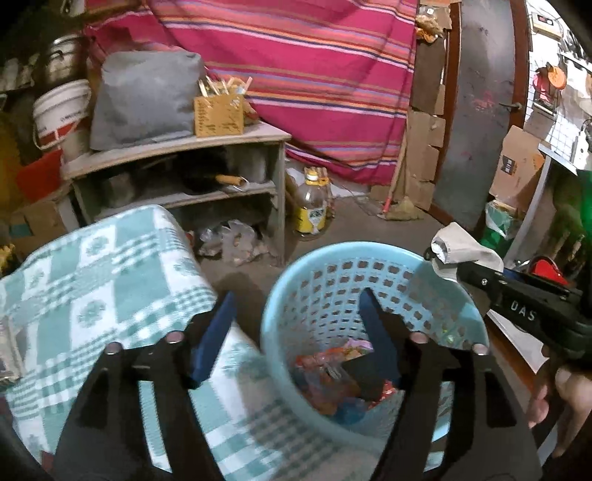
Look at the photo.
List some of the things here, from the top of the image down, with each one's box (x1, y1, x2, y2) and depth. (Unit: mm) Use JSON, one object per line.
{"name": "cardboard box", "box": [194, 94, 244, 137], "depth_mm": 595}
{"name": "cardboard box", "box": [406, 111, 445, 181], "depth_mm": 1290}
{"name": "yellow oil bottle", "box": [294, 169, 327, 240], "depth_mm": 1063}
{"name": "cardboard box", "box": [406, 178, 435, 211], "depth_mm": 1462}
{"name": "cardboard box", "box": [369, 185, 390, 202], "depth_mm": 1519}
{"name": "clear plastic bag", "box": [221, 220, 258, 266], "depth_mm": 928}
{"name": "light blue plastic basket", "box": [261, 242, 488, 454], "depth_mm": 304}
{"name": "clear plastic bag", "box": [302, 362, 359, 416], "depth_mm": 306}

